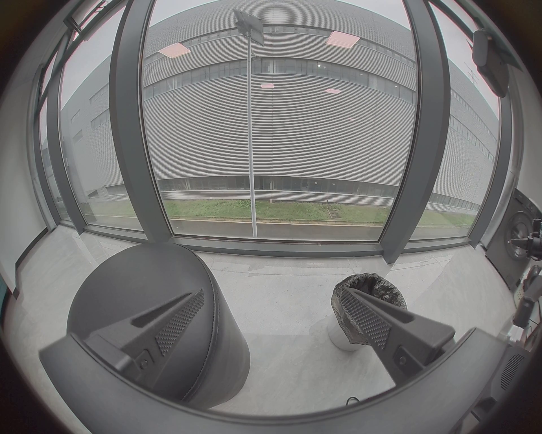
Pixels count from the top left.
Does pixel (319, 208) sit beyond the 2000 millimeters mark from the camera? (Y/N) N.
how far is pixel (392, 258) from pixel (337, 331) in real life 589 millimeters
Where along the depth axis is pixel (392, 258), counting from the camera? It's 713 millimeters away.
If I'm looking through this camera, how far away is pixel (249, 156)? About 637 millimeters.
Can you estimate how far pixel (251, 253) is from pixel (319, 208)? About 453 millimeters.
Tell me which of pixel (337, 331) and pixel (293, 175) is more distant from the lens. Pixel (293, 175) is further.
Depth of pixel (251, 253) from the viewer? That's 817 millimeters.
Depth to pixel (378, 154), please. It's roughly 589 millimeters from the lens.
